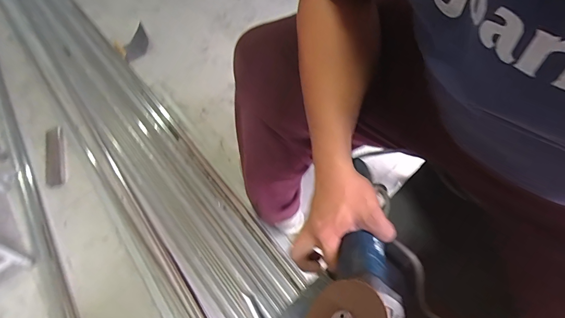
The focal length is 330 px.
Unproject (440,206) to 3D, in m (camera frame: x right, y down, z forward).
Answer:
(0.228, 0.069, 0.478)

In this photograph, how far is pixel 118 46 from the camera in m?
1.315

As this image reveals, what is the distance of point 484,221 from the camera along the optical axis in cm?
44.5

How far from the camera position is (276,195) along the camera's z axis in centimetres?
80.1

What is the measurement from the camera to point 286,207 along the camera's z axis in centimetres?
84.1

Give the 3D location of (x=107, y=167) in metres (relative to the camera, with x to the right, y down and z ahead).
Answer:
(-0.642, 0.030, 1.212)

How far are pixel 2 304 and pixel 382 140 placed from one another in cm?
104.4

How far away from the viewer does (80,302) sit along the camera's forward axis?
85.5 centimetres

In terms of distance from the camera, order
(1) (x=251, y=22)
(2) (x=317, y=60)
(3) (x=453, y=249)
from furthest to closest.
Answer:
(1) (x=251, y=22), (3) (x=453, y=249), (2) (x=317, y=60)

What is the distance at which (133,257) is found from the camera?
0.902 m

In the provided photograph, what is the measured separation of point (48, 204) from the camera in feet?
3.454

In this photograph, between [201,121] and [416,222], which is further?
[201,121]

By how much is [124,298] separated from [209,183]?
1.263 ft

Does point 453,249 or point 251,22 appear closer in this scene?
point 453,249

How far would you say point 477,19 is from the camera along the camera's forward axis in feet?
0.782

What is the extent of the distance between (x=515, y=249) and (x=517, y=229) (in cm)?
2.7

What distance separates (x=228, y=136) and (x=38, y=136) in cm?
61.7

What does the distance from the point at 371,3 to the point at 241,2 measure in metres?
1.272

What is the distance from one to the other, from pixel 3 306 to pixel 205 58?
3.497 ft

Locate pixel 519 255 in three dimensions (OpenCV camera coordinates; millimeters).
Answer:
(294, 120, 410)

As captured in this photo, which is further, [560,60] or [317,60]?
[317,60]

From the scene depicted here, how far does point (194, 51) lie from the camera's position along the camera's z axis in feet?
4.653

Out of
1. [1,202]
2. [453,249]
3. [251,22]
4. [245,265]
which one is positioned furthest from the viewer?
[251,22]
